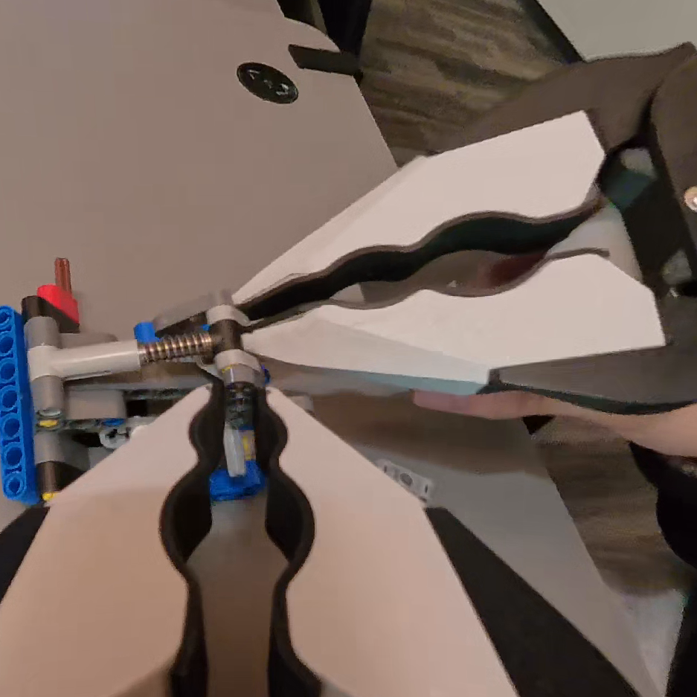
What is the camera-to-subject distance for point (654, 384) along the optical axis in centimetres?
15.3

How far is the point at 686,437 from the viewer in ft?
0.670

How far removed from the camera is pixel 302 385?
0.188 m

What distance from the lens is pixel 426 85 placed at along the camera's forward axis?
243.1 centimetres

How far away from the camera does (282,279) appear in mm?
154
